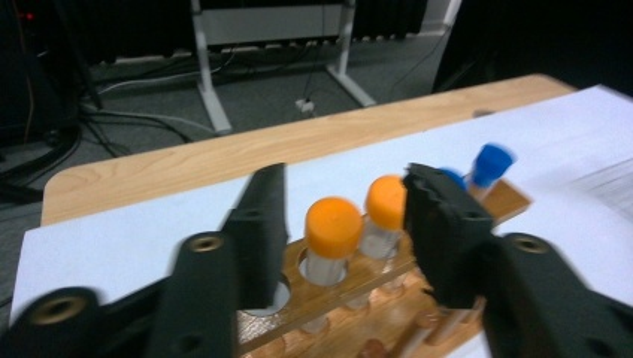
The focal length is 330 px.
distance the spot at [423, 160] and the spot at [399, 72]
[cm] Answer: 183.1 centimetres
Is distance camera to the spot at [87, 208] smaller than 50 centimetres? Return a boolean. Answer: true
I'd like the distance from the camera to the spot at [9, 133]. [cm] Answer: 112.0 centimetres
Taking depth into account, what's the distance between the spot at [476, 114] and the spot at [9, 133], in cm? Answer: 145.5 centimetres
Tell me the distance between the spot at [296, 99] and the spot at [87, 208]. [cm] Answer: 144.6 centimetres
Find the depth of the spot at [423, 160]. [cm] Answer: 35.8 centimetres
